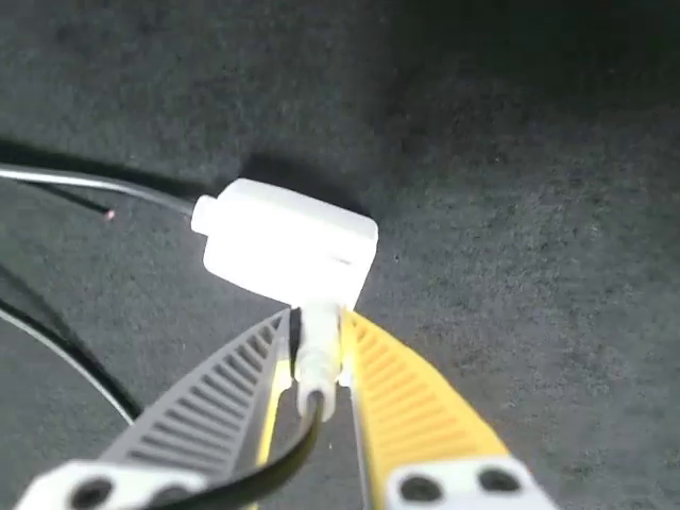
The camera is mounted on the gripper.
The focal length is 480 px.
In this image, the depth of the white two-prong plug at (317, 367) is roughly 11.7 centimeters.
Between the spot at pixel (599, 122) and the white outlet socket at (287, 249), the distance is 10.2 centimeters.
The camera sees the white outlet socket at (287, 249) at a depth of 14.9 centimeters.
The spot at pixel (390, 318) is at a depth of 17.8 centimeters.
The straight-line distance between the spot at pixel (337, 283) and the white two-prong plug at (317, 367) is 3.7 centimeters.
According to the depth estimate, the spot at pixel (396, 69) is 14.6 centimeters from the camera.
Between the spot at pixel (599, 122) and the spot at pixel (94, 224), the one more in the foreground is the spot at pixel (599, 122).
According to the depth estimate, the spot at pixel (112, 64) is 15.3 centimeters from the camera.
